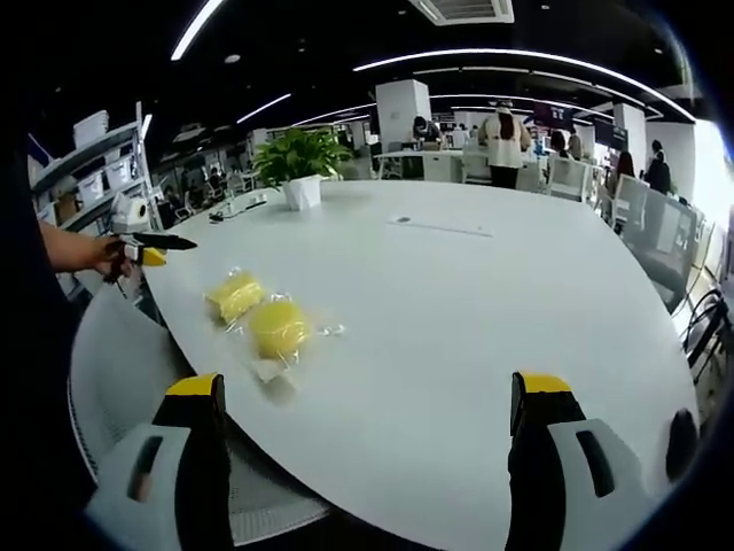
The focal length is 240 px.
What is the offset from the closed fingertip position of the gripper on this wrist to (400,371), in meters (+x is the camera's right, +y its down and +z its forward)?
(0.023, 0.054, 0.119)

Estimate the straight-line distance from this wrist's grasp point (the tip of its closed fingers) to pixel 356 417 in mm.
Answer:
118

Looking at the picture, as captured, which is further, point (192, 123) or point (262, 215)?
point (192, 123)

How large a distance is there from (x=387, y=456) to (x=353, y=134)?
6395 millimetres

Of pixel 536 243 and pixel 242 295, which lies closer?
pixel 242 295

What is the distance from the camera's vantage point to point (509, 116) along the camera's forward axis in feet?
5.932

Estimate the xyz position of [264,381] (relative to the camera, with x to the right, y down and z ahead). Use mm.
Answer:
(-125, 132, 248)

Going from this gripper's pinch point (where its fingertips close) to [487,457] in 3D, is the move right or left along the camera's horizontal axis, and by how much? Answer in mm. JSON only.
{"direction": "right", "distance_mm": 92}

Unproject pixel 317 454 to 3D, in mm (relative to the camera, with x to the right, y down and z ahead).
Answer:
(-48, 167, 171)

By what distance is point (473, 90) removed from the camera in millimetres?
4426

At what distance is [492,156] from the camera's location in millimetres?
2159

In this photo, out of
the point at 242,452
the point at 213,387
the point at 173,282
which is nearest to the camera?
the point at 213,387

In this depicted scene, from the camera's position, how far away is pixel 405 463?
0.157 meters

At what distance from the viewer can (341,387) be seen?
0.238m

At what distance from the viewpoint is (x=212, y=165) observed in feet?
16.329

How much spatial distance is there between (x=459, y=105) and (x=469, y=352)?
6957mm

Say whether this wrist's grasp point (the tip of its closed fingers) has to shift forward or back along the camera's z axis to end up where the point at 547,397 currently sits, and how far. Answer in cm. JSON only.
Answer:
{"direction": "back", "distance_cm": 6.0}

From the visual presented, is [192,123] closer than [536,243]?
No

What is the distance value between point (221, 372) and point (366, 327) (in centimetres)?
21.0

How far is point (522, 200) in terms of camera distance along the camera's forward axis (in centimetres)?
74.9

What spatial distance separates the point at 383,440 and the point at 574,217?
2.802 feet

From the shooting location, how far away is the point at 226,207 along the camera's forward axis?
48.98 inches

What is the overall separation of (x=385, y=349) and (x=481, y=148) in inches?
128.29

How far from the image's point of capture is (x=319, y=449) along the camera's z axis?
175 millimetres

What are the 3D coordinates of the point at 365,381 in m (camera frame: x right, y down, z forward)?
(-0.004, 0.119, 0.242)

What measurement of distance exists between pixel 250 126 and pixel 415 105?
4.435m

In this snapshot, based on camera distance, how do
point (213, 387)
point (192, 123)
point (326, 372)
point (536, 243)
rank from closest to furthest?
point (213, 387), point (326, 372), point (536, 243), point (192, 123)
